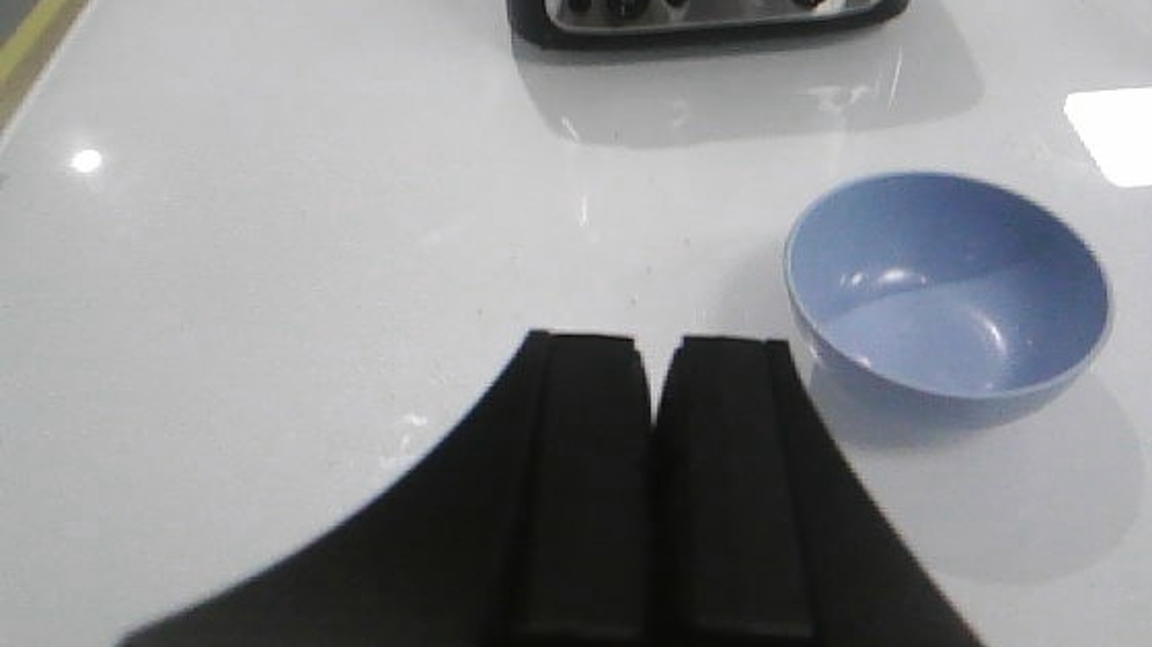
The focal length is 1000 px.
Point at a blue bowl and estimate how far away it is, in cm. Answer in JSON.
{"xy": [941, 286], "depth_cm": 48.4}
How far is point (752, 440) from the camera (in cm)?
9.5
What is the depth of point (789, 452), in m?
0.093
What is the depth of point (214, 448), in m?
0.436
